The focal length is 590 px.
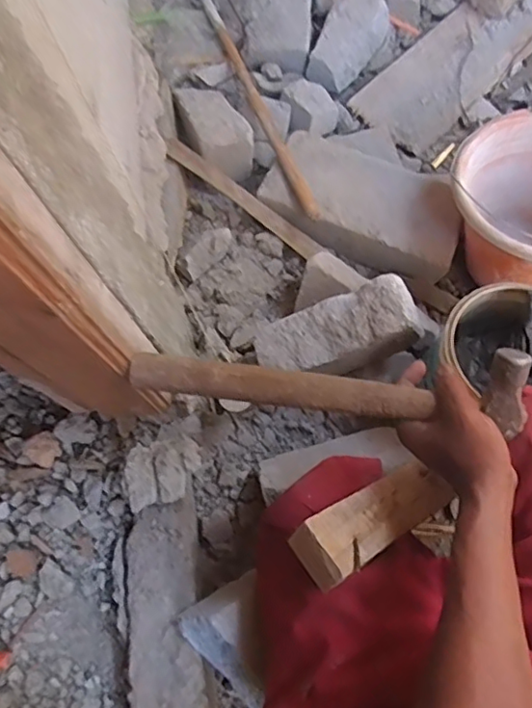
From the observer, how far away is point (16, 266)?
0.345 meters

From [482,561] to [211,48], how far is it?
89.5cm

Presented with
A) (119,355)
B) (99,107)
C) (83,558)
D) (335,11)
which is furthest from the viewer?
(335,11)

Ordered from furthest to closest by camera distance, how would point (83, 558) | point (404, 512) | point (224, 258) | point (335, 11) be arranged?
point (335, 11) > point (224, 258) > point (83, 558) > point (404, 512)

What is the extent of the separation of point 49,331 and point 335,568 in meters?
0.278

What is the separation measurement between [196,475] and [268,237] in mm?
353

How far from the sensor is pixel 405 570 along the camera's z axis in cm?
51.1

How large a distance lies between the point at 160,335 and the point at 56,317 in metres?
0.218

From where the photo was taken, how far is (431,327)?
0.776 m

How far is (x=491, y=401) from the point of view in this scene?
1.523 feet

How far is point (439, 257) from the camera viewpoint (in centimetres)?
79.5

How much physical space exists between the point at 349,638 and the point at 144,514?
0.308 meters

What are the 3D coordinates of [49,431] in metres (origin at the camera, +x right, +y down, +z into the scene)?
(-0.261, 0.095, 0.733)

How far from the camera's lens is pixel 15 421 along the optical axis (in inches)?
30.67

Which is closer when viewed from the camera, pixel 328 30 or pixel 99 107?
pixel 99 107

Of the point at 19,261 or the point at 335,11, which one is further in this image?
the point at 335,11

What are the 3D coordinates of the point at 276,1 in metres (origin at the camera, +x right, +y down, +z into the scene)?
(0.019, -0.561, 0.969)

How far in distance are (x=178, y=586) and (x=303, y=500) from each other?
0.653 ft

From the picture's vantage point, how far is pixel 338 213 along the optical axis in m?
0.826

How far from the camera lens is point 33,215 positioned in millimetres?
356

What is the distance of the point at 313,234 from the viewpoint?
0.857 metres

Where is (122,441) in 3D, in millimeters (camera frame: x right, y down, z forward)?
(-176, 110, 740)

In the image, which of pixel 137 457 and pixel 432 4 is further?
pixel 432 4
